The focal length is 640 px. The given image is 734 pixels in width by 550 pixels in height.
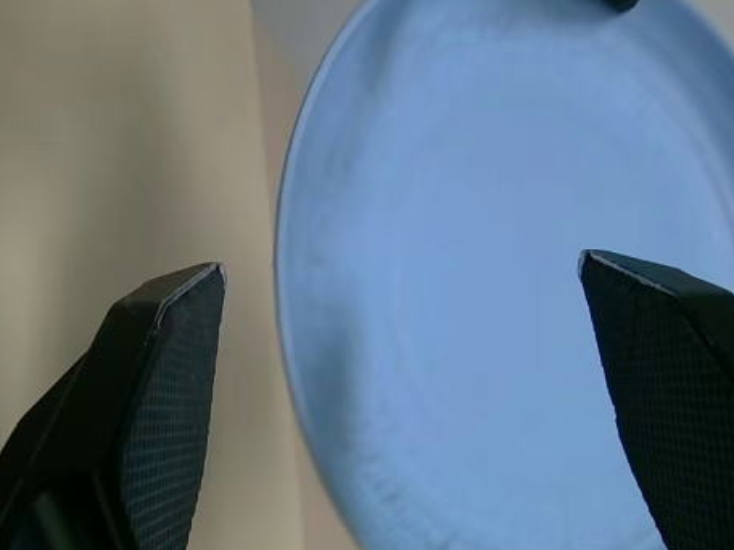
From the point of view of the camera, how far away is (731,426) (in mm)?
68

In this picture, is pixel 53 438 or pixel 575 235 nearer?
pixel 53 438

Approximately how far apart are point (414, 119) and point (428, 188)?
0.018 meters

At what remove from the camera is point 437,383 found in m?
0.152

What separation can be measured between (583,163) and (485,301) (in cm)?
5.9

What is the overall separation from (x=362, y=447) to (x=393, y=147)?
71 mm

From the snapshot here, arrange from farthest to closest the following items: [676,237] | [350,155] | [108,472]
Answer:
[676,237]
[350,155]
[108,472]

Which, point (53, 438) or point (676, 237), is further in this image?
point (676, 237)

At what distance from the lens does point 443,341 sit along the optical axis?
15.5cm

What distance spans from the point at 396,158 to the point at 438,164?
15 millimetres

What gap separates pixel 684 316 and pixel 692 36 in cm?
15.7

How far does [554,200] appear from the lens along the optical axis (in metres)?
0.185

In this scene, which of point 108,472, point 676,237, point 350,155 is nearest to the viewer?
point 108,472

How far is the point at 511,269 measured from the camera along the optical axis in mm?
169

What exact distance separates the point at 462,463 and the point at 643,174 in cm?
10.7

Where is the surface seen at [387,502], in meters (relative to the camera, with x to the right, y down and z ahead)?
(0.004, 0.048, 0.135)

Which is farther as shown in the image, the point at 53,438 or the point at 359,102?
the point at 359,102

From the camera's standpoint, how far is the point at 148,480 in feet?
0.219

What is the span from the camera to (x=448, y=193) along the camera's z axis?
0.541 feet

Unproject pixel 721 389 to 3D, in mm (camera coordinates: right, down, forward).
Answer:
(37, 12, 69)

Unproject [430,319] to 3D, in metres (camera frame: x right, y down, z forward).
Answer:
(0.015, 0.011, 0.154)

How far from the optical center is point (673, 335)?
0.255 feet

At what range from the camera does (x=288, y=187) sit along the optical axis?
0.132 metres
